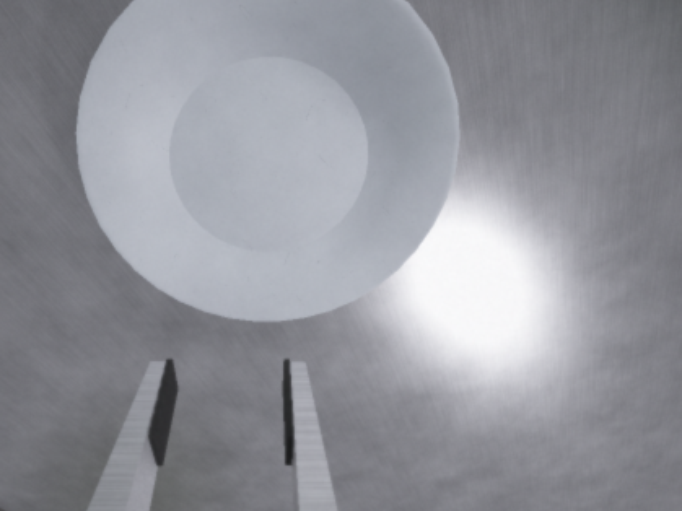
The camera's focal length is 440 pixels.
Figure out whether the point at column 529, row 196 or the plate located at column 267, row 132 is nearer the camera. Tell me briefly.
Should be the plate located at column 267, row 132.
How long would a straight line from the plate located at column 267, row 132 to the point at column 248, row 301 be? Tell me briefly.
Roughly 4.3 inches in a straight line.
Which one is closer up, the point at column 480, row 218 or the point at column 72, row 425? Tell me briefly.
the point at column 480, row 218
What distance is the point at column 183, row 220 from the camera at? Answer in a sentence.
The camera is 10.3 inches from the point at column 183, row 220.
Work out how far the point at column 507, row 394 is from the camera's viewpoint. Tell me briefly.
16.5 inches from the camera.
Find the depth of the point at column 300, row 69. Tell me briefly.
Roughly 9.1 inches.
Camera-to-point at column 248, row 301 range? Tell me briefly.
About 11.3 inches from the camera.
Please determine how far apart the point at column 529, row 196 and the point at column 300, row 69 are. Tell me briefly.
Approximately 6.5 inches.
